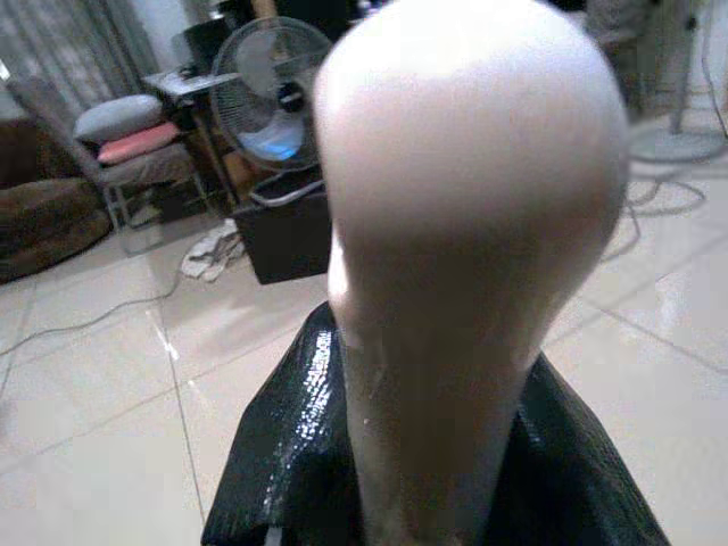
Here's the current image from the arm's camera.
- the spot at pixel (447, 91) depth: 2 inches
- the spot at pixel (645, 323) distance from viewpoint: 40 inches
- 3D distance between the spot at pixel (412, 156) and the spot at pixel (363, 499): 2 inches
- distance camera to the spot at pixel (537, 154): 2 inches
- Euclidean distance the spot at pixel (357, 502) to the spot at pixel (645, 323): 45 inches
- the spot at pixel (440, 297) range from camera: 2 inches
